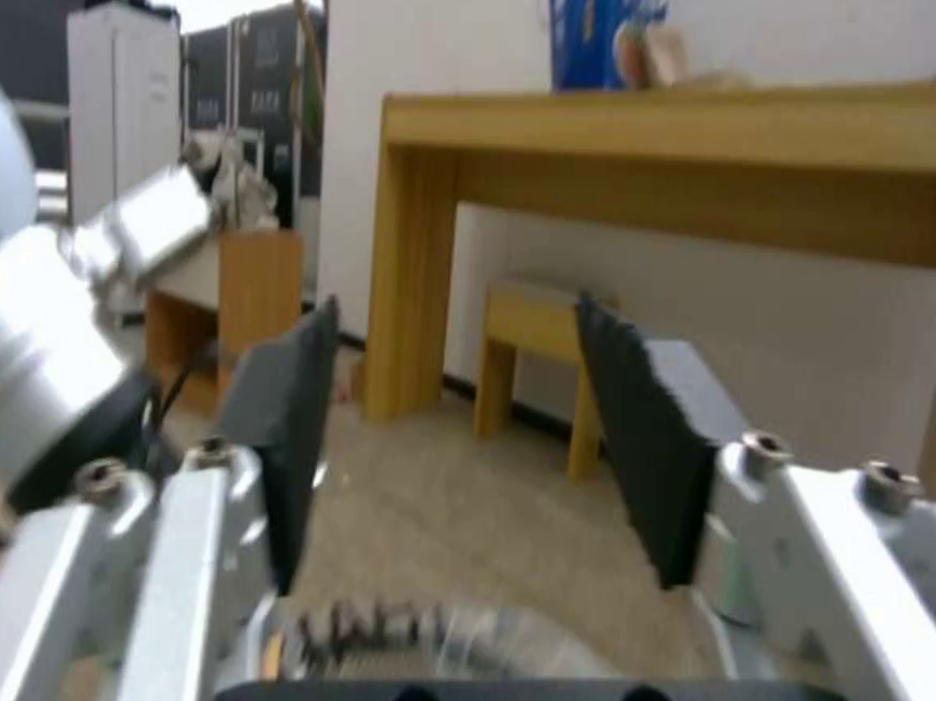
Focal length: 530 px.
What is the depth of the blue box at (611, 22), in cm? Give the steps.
Actual span ≈ 24.8 cm
Endpoints: (551, 22), (657, 22)
Span in pixels = 657 - 551 = 106 px
Depth = focal length × actual span / span in pixels = 530 × 24.8 / 106 = 124.0 cm
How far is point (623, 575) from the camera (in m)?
1.190
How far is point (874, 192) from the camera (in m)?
1.183
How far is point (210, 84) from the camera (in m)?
3.546
